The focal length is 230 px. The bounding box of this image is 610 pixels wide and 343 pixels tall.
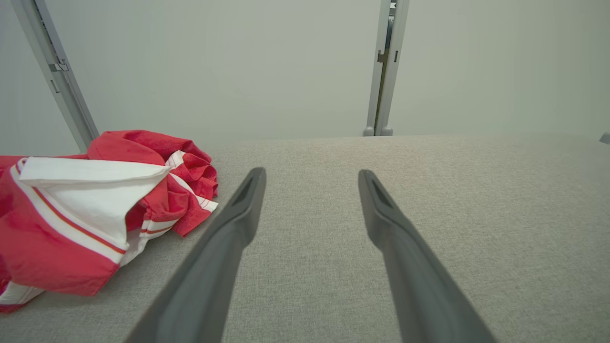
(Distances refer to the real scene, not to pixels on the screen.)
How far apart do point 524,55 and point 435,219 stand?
87.4cm

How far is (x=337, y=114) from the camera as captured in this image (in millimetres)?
836

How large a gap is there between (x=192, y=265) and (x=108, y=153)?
0.861 feet

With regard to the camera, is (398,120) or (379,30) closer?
(379,30)

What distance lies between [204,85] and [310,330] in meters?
0.772

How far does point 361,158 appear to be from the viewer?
39.6cm

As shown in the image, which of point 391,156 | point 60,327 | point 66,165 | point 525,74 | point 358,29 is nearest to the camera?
point 60,327

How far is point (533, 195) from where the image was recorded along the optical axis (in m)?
0.305

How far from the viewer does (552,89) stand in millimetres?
809

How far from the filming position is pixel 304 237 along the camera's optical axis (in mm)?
253

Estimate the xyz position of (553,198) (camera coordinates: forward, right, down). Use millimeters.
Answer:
(300, 337, 48)

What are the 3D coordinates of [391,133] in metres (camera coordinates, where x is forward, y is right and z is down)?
(0.874, 0.326, -0.111)

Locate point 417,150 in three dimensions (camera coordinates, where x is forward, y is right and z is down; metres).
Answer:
(0.422, 0.205, -0.023)

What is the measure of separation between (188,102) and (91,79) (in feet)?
1.003

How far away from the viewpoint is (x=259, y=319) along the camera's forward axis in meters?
0.188

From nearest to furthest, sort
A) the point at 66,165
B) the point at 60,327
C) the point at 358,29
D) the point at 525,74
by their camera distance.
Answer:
the point at 60,327, the point at 66,165, the point at 358,29, the point at 525,74

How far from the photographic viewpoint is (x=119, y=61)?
70.5 centimetres

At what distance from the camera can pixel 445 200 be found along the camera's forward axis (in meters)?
0.296

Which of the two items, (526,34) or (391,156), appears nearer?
(391,156)

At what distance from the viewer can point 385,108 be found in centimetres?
83.8

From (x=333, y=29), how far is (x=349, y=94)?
0.207 m

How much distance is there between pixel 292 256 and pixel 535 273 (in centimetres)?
23.5

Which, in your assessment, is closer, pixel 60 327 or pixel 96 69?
pixel 60 327
